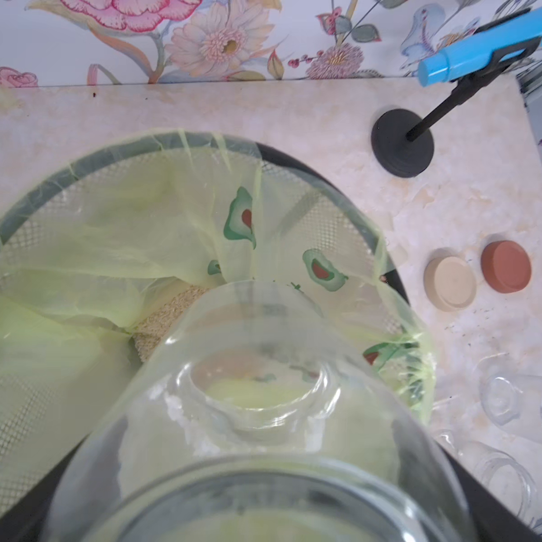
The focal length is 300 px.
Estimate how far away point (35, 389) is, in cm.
17.2
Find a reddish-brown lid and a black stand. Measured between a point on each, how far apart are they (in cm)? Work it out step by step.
Reddish-brown lid: at (505, 264), depth ≈ 50.1 cm
Black stand: at (403, 143), depth ≈ 49.9 cm
Offset across the image ≈ 25.2 cm
Depth offset = 50.1 - 49.9 = 0.2 cm
Distance = sqrt(offset across the image^2 + depth offset^2) = sqrt(25.2^2 + 0.2^2) = 25.2 cm
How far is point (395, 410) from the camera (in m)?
0.07
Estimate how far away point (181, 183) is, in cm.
17.4
